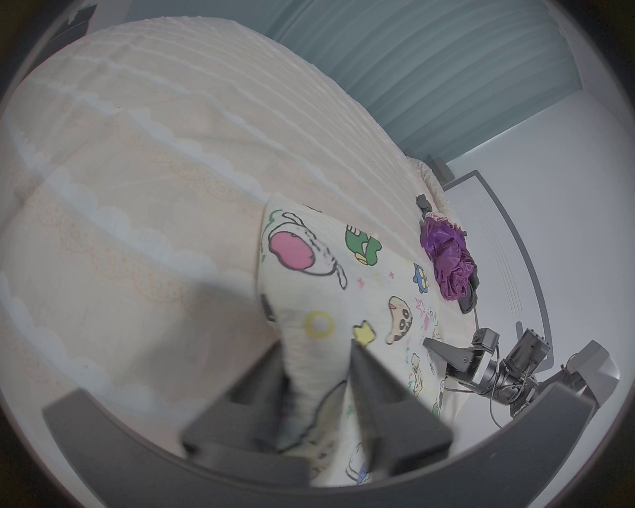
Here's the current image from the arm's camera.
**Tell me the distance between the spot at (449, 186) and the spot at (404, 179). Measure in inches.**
42.4 inches

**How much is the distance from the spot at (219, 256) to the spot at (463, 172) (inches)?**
73.2 inches

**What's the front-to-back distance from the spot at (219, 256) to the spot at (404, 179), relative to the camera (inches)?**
19.1 inches

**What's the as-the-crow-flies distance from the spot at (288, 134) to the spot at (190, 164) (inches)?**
5.3 inches

